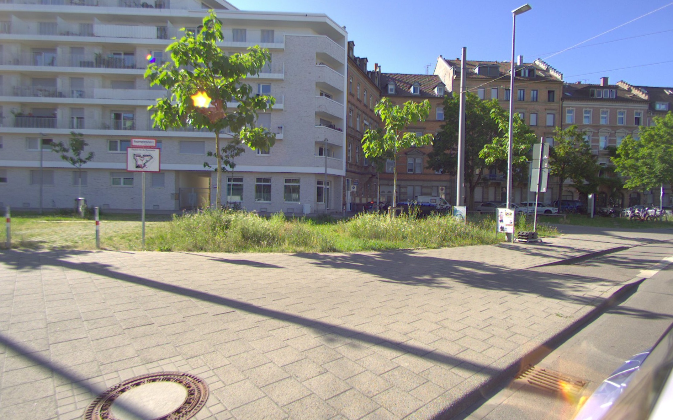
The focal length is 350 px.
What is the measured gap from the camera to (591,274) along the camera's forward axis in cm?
775

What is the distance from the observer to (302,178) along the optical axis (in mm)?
34352

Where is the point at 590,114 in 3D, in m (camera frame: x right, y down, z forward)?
(39.72, -14.43, 55.51)

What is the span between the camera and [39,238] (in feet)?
31.7

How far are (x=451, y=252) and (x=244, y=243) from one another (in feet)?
18.4

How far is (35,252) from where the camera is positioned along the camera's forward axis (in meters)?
7.44

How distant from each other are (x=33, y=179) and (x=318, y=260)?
3893 cm

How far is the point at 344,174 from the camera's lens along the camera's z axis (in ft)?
122

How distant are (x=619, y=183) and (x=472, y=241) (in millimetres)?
52647

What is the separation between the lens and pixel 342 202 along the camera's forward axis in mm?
37264

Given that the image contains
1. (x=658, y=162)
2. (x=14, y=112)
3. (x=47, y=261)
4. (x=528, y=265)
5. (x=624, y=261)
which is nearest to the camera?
(x=47, y=261)

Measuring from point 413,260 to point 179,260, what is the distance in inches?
198

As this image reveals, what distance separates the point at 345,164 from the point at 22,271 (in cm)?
3228

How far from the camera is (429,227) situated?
12119 millimetres

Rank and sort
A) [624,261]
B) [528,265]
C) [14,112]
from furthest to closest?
[14,112] → [624,261] → [528,265]

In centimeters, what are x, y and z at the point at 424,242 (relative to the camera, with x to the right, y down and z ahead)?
(273, 98, 1093)

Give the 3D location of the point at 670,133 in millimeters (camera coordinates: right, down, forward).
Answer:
(31655, -7039, 33773)

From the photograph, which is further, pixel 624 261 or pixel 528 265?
pixel 624 261

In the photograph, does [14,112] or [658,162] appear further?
[14,112]

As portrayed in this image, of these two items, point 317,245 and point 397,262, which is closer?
point 397,262

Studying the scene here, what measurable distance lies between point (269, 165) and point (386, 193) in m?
21.1

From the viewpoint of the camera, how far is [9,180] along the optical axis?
3327cm

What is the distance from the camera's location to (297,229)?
389 inches
